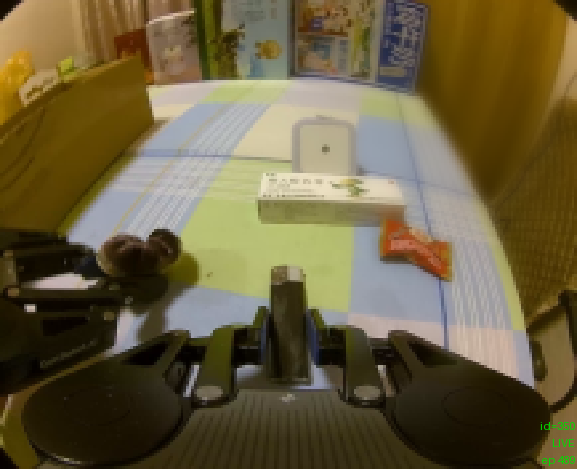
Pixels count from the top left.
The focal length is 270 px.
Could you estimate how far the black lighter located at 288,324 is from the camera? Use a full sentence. The black lighter located at 288,324 is at a depth of 0.139 metres.
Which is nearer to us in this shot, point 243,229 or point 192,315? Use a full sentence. Of point 243,229 and point 192,315, the shallower in depth is point 192,315.
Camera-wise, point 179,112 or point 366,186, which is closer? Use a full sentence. Between point 366,186 and point 179,112, the nearer to the camera turns out to be point 366,186.
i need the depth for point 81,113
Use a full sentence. The estimated depth of point 81,113 from the camera is 0.223 metres.
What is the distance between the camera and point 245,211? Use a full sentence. The camera is separated from point 245,211 by 0.244 metres.
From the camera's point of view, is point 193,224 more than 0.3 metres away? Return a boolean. False
